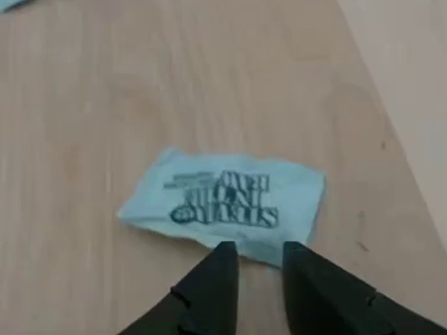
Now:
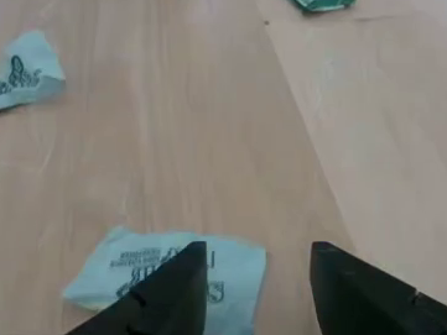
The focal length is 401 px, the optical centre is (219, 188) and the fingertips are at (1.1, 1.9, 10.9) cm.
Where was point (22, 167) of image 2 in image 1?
[56, 57]
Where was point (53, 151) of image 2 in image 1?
[83, 35]
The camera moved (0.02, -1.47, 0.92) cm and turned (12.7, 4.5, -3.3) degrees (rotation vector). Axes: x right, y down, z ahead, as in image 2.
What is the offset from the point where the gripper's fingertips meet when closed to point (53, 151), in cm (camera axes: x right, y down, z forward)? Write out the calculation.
Same point in image 1: (83, 35)
Lens distortion: small
Without the rotation = (83, 35) rotated by (-12.7, -4.5, 3.3) degrees = (62, 119)
Shift in y = 119 - 151 = -32 px
Pixels from centre = 119 - 188 = -69 px
Depth = (focal length × move down - pixels from centre × move ahead) / shift = (401 × (-1.47) - (-69) × 0.92) / (-32) = (-589.47 - (-63.48)) / (-32) = -525.99 / (-32) = 16.4 cm
Right of the camera = (x - centre x) × depth / focal length = (53 - 219) × 16.4 / 401 = -6.8 cm
Down from the camera = (y - centre y) × depth / focal length = (151 - 188) × 16.4 / 401 = -1.5 cm
Offset = (right, down, depth) - fingertips = (-6.8, -1.5, 16.4) - (1.1, 1.9, 10.9) = (-7.9, -3.4, 5.5) cm
If I closed now, would that point be between the fingertips? no
